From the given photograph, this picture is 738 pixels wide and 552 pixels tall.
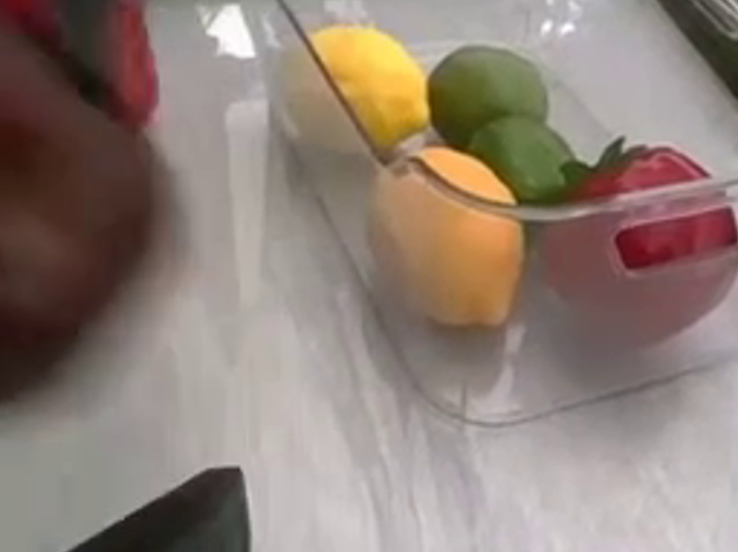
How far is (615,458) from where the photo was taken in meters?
0.32

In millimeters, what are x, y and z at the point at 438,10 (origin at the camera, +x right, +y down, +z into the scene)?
(40, -150, 548)

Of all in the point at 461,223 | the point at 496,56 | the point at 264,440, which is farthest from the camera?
the point at 496,56

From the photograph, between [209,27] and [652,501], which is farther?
[209,27]

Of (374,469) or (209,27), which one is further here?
(209,27)

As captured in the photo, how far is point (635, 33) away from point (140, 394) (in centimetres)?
35.3

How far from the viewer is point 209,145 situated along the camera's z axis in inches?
17.51

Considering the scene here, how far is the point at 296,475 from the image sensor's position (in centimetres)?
31.2

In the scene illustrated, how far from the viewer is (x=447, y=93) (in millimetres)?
410

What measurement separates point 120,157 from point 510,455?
200mm

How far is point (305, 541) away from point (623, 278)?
0.13 metres

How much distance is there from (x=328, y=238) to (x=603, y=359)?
0.13m

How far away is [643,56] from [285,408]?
307 mm

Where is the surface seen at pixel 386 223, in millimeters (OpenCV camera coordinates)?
(6, -17, 331)

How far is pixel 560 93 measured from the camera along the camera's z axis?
488 millimetres

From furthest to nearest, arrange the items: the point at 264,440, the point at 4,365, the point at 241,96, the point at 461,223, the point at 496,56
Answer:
the point at 241,96 > the point at 496,56 > the point at 264,440 > the point at 461,223 > the point at 4,365

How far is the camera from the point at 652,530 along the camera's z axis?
0.979 feet

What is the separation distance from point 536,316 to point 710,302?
0.06m

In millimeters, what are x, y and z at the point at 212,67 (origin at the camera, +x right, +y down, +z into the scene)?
(-79, -105, 493)

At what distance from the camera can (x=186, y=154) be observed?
1.440ft

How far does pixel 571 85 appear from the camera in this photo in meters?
0.49

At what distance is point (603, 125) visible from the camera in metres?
0.47

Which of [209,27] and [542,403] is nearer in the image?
[542,403]
